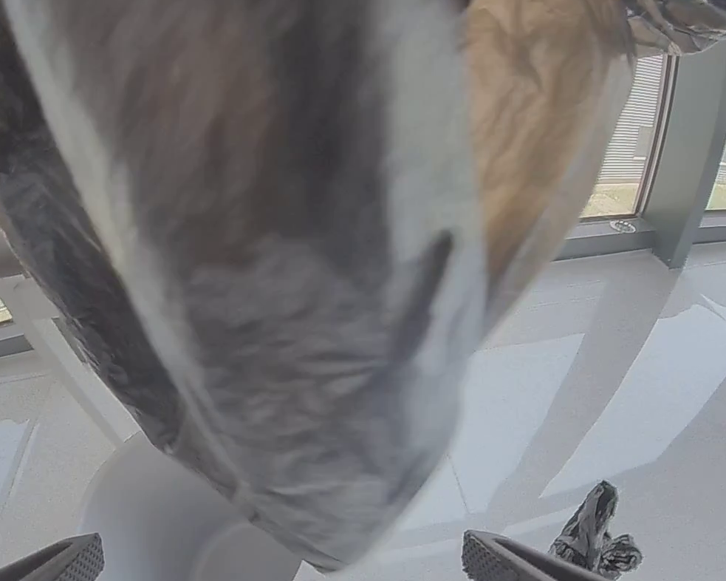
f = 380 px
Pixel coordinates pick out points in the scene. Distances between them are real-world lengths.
How far is pixel (592, 515) from pixel (472, 511)? No need to be exact.
Answer: 202 millimeters or so.
Distance, pixel (563, 487) to pixel (40, 315)? No need to be exact.
Answer: About 710 millimeters, straight-line.
In this photo, does pixel (563, 487) lie less than 680 millimeters from the point the shot was taken from? Answer yes or no.
Answer: Yes
Give the depth of pixel (40, 315) relative to the camera. No need to be exact.
Answer: Close to 295 millimeters.
What's the range from the camera to pixel (592, 515)? No need to be exact.
Answer: Estimated at 316 millimeters.
What's the distance to pixel (468, 466) from the camera position? No need to be exact.
Answer: Estimated at 536 millimeters.
